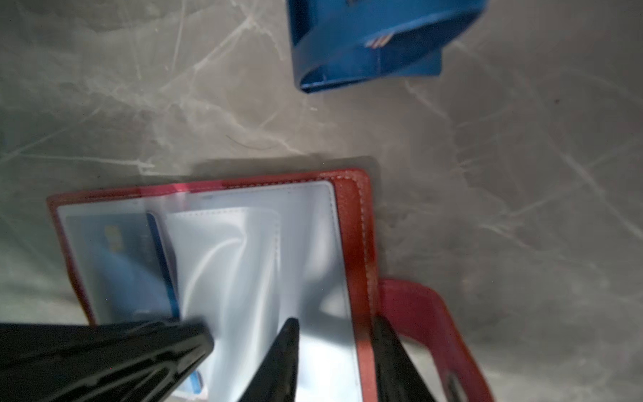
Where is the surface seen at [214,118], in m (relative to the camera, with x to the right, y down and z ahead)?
(-0.042, -0.031, 0.096)

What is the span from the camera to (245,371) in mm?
118

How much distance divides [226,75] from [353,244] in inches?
2.99

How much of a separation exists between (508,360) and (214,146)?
0.446ft

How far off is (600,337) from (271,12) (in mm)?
150

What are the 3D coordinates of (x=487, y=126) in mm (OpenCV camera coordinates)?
(51, -21, 73)

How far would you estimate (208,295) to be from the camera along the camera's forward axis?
0.373ft

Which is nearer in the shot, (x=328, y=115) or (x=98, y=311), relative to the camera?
(x=328, y=115)

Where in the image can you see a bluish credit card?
(130, 268)

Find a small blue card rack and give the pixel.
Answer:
[376,40]

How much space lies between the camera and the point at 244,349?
11.5 centimetres

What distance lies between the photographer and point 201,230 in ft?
0.349

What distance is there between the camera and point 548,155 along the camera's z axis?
7.1 cm

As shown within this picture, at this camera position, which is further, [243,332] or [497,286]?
[243,332]

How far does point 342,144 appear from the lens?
8.6 cm

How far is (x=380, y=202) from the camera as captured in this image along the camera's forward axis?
0.286 ft

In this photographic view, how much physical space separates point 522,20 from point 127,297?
0.193m

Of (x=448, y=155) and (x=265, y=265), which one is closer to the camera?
(x=448, y=155)

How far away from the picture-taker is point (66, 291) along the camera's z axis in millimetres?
149
